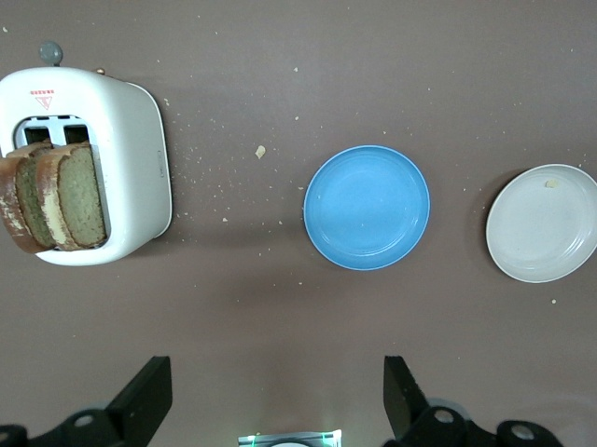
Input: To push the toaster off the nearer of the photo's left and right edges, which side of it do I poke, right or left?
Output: Right
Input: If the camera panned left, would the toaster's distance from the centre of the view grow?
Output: No
